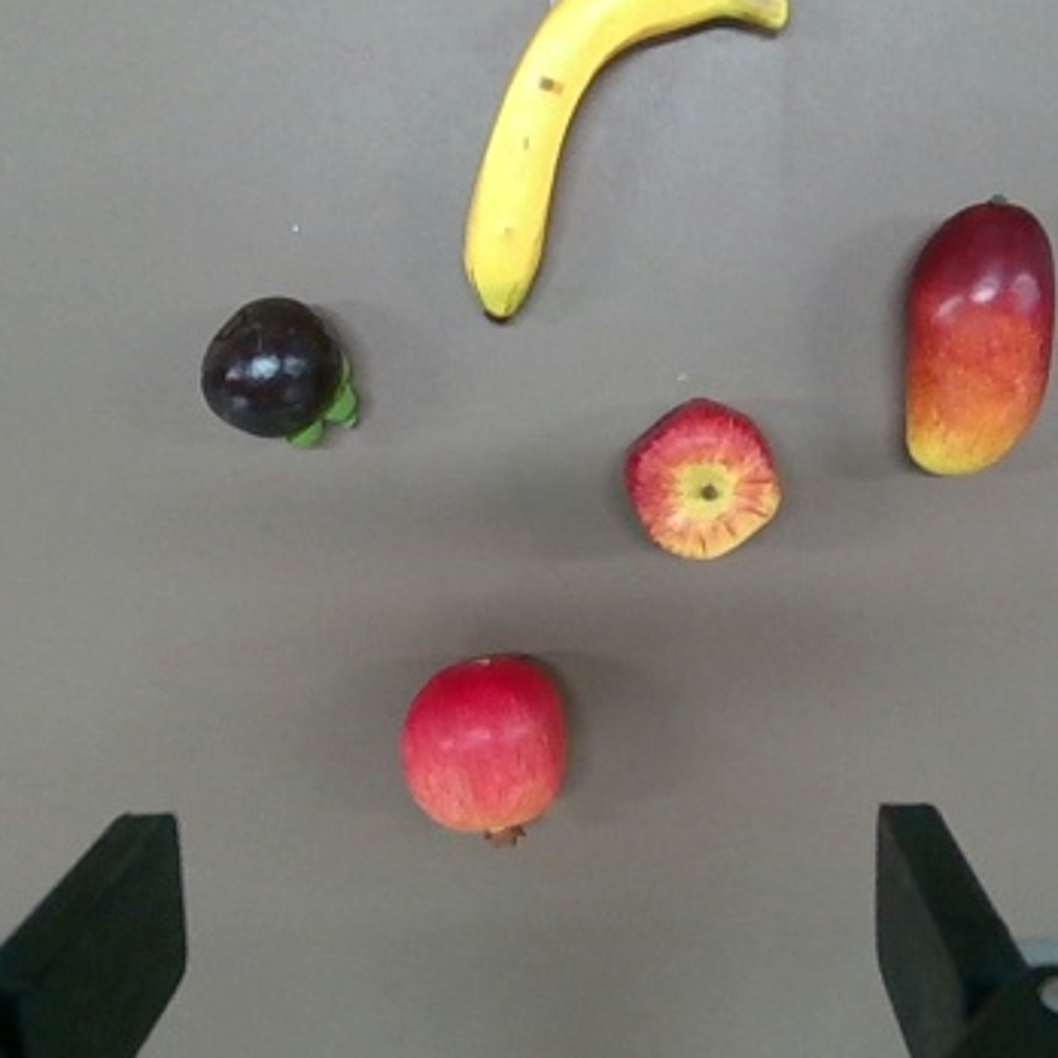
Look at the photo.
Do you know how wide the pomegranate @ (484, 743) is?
3.0 inches

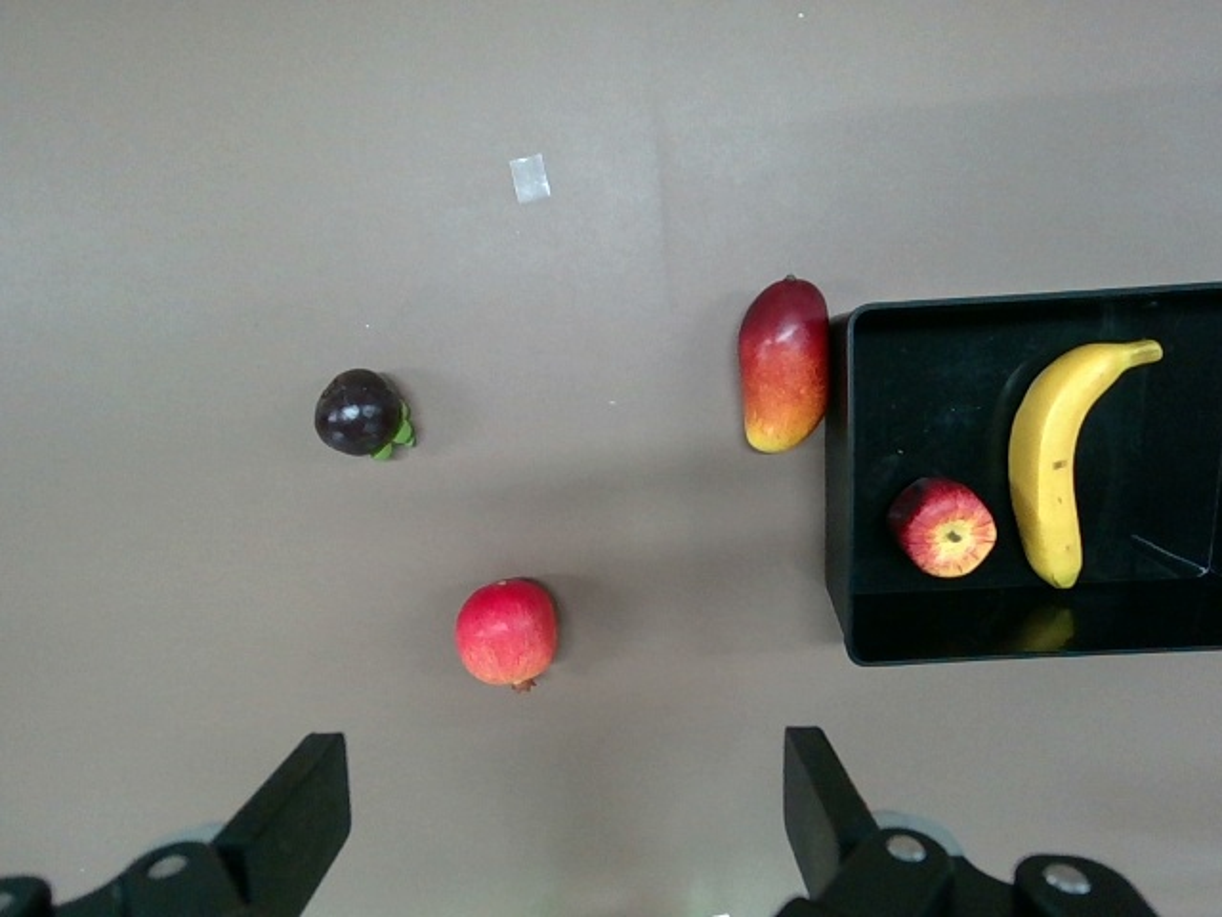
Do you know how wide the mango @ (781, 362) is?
2.3 inches

